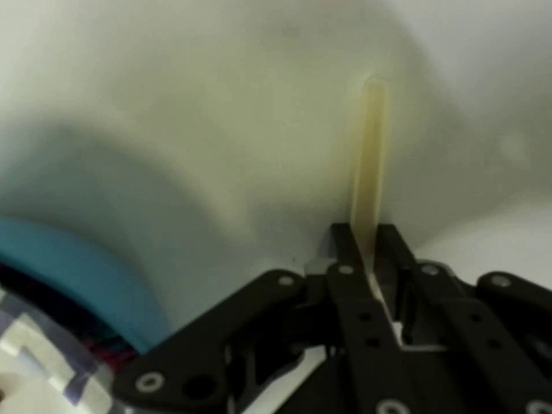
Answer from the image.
- So how far is the spoon at (371,144) from the surface at (191,326)?
- 0.098 m
- Which lies at a shorter distance from the camera: the spoon at (371,144) or the bowl at (98,281)?
- That would be the bowl.
- Which has the larger depth value, the surface at (310,351) or the surface at (258,29)?
- The surface at (310,351) sits farther back.
- Depth-wise, the surface at (458,24) or the surface at (258,248): which comes first?
- The surface at (458,24) sits closer.
- farther from camera: the surface at (191,326) than the surface at (458,115)?
- Nope
